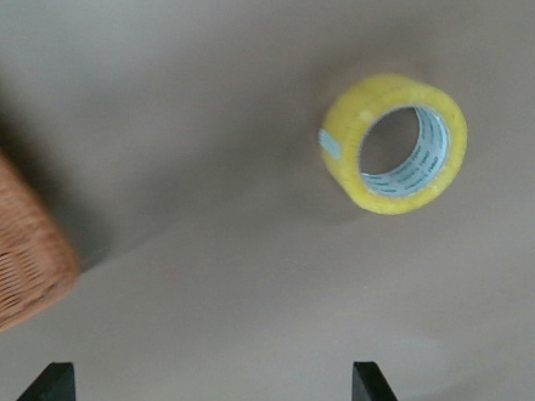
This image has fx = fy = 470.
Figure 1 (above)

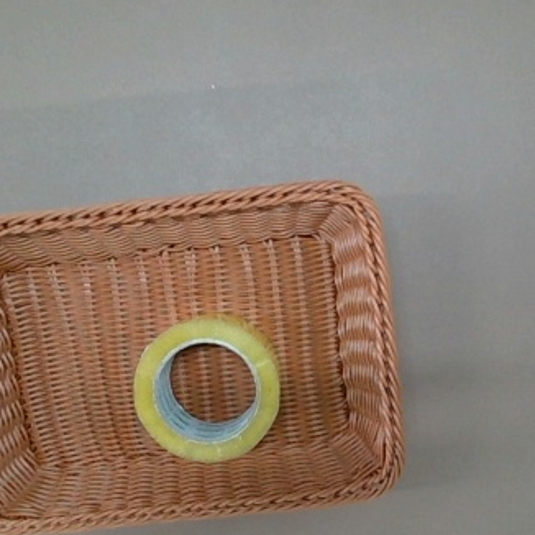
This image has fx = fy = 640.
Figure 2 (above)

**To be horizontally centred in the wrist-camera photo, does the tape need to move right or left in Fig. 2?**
Right

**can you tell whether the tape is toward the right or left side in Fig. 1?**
Right

